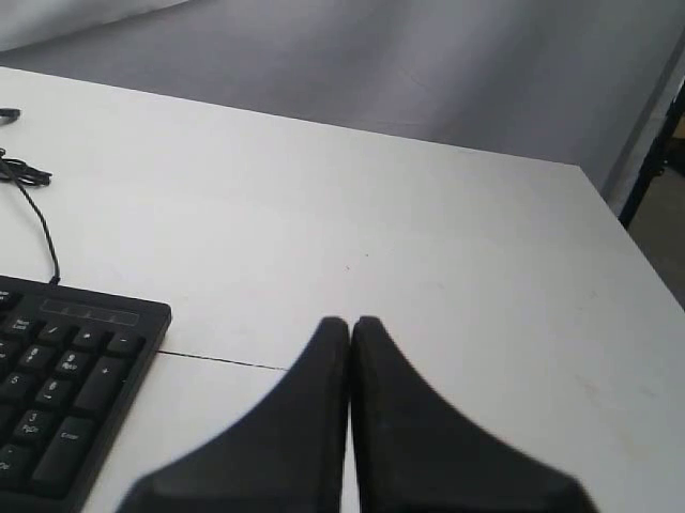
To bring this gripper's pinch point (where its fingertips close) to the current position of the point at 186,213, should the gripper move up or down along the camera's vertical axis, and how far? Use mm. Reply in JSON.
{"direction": "up", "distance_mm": 53}

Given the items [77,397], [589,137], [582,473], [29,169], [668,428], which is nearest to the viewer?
[77,397]

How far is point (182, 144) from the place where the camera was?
1.840 feet

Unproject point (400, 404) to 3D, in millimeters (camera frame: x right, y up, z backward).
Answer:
(9, -25, -78)

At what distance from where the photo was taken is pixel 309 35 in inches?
34.01

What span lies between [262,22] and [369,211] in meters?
0.495

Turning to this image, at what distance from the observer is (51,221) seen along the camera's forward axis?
419 mm

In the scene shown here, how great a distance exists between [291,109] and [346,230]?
0.521m

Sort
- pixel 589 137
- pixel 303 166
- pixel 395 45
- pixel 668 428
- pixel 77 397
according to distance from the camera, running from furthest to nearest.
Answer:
1. pixel 589 137
2. pixel 395 45
3. pixel 303 166
4. pixel 668 428
5. pixel 77 397

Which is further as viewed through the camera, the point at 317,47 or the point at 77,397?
the point at 317,47

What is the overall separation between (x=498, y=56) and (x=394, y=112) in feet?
0.622

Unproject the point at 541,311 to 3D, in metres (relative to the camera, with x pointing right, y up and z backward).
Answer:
(0.159, -0.061, -0.422)

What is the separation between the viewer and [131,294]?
36.6 centimetres

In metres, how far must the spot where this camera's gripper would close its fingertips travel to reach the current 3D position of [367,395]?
0.039

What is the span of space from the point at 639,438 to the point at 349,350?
12.39 inches

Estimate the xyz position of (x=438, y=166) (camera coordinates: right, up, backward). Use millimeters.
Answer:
(114, 81, -620)

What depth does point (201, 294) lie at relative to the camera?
1.236 ft

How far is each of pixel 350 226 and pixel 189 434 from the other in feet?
0.802

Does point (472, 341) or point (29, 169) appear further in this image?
point (29, 169)

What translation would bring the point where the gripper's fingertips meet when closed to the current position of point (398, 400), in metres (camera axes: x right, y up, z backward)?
(0.007, 0.009, 0.041)

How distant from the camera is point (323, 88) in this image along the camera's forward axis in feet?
2.992

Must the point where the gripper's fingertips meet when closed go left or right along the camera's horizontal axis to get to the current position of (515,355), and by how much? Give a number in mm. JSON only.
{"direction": "right", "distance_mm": 122}

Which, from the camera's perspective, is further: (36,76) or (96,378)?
(36,76)

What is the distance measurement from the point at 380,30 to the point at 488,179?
37.2 cm

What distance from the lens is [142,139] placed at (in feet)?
1.824

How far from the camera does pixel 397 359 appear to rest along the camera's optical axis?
0.309 ft

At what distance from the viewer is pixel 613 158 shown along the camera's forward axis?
3.121 feet
